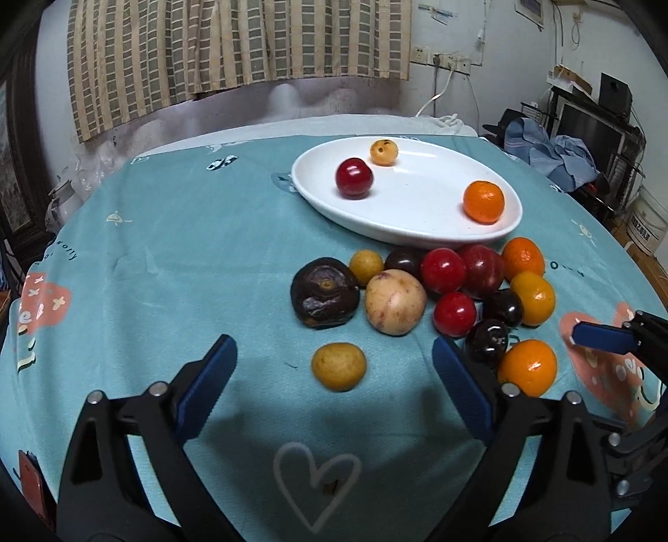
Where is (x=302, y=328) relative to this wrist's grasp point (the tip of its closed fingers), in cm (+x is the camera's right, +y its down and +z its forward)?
(-1.9, 0.5, 2.5)

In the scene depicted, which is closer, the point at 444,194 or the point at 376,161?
the point at 444,194

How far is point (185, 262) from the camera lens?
19.7 centimetres

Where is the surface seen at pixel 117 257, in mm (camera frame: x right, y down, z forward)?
(-209, -7, 182)

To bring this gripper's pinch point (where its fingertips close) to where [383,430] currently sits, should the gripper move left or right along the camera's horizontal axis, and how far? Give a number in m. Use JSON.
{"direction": "right", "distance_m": 0.025}

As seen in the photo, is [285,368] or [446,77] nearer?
[285,368]

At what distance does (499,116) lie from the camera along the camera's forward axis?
1004 millimetres

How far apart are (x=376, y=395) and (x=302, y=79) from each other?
1.076 m

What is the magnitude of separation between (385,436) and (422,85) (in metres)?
1.248

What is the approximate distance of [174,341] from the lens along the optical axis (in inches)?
5.57

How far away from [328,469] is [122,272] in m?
0.221

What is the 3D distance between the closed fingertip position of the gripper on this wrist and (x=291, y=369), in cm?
3.5

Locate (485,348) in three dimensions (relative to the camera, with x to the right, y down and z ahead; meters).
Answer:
(0.084, 0.046, 0.118)

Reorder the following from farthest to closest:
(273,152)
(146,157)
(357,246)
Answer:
1. (146,157)
2. (273,152)
3. (357,246)

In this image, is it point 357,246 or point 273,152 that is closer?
point 357,246

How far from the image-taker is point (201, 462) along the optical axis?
0.089m

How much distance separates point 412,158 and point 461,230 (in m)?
0.169

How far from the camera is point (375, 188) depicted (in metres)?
0.278

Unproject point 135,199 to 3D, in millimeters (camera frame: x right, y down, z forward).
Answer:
(-292, -96, 285)

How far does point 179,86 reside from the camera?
1.987ft

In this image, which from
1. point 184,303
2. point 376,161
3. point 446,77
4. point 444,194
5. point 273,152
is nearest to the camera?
point 184,303

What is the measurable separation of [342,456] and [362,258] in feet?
0.399

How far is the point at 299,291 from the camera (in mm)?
152

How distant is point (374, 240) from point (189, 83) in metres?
0.863

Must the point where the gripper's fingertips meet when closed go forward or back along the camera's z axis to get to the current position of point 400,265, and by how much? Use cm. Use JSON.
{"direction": "forward", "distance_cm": 4.1}

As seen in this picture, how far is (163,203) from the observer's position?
10.70 inches

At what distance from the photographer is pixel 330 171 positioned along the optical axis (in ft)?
0.977
